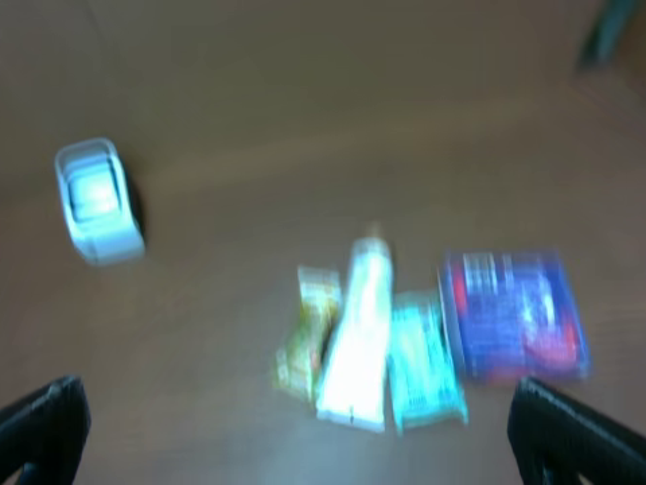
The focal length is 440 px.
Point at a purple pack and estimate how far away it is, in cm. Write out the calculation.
Pixel: (513, 325)
Endpoints: (447, 317), (576, 313)
Size in pixels = sqrt((576 - 447)^2 + (317 - 313)^2) = 129 px
Physical size ≈ 13.1 cm
Distance = focal length * physical size / size in pixels = 440 * 13.1 / 129 = 44.7 cm
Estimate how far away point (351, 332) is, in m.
0.502
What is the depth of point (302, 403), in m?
0.502
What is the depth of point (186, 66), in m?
0.584
